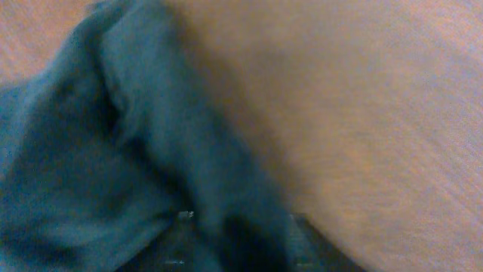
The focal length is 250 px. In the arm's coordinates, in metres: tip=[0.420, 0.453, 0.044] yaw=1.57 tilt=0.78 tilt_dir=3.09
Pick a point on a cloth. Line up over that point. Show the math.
Cloth: pixel (124, 155)
Going straight down, the gripper lands at: (234, 225)
Offset right in the image: about -0.058 m
Offset up in the image: about 0.033 m
Image right, in the arm's axes = (cos(yaw), sin(yaw)) = (cos(1.57), sin(1.57)) = (0.001, 1.000)
Image up, in the arm's axes = (-sin(yaw), cos(yaw)) = (-1.000, 0.001)
Move = offset right * image right + offset up * image up = -0.058 * (0.001, 1.000) + 0.033 * (-1.000, 0.001) = (-0.033, -0.058) m
New position = tip + move = (0.420, 0.453) + (-0.033, -0.058) = (0.387, 0.395) m
Length of the move = sqrt((-0.033)^2 + (-0.058)^2) = 0.067 m
Lined up already (within 0.02 m)? 0.067 >= 0.02, so no
